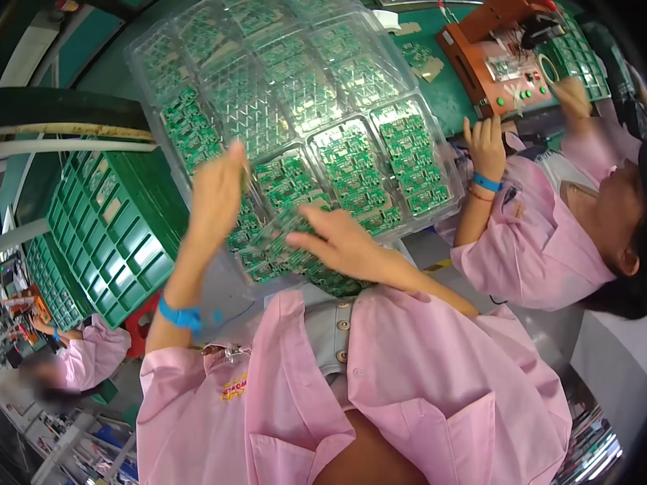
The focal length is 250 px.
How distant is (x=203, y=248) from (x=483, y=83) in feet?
1.883

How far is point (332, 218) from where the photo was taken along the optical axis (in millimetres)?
250

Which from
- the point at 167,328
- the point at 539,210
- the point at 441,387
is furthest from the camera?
the point at 539,210

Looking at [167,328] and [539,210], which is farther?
[539,210]

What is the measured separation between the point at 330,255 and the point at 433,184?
22.3 cm

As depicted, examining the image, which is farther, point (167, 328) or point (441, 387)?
point (167, 328)

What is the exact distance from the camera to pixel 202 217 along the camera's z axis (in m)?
0.213

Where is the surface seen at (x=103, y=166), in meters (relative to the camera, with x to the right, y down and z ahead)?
(-0.445, -0.165, 0.344)

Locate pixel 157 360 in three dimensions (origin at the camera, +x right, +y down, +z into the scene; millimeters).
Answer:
(-200, 144, 228)

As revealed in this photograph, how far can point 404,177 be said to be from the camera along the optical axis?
0.356 m

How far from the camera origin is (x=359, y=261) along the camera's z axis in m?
0.252

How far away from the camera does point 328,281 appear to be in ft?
1.039

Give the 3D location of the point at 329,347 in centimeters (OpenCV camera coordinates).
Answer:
(0.7, 9.5, 21.2)

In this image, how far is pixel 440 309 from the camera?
211 millimetres

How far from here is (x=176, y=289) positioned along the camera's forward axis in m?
0.229

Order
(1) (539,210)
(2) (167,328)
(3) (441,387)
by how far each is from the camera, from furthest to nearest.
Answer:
(1) (539,210) → (2) (167,328) → (3) (441,387)

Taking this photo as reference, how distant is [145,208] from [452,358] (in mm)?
509

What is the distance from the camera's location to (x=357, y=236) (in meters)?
0.253

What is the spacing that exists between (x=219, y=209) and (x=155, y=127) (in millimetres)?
253

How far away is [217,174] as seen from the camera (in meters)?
0.208

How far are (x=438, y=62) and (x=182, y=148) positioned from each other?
53.9 cm

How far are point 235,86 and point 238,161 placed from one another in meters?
0.211
